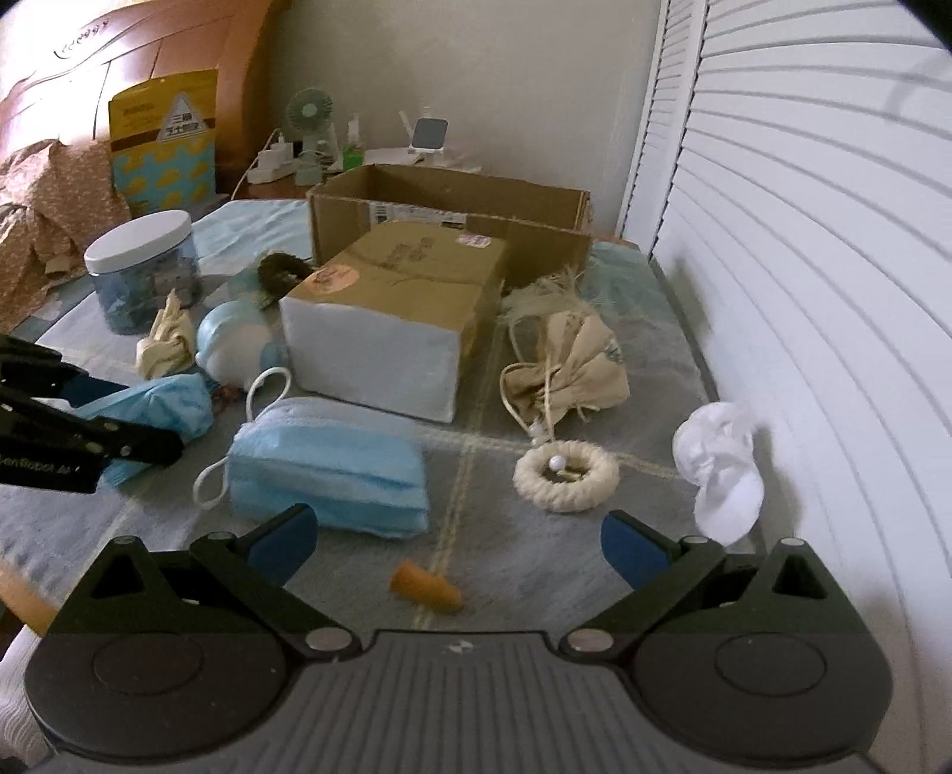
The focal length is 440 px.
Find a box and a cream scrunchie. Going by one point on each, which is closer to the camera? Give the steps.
Box: at (454, 197), depth ≈ 40.8 cm
Cream scrunchie: at (553, 495), depth ≈ 18.3 cm
Depths: 18.3 < 40.8
Closer: cream scrunchie
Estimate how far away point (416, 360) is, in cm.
20.8
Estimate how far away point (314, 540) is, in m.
0.12
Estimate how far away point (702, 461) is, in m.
0.19
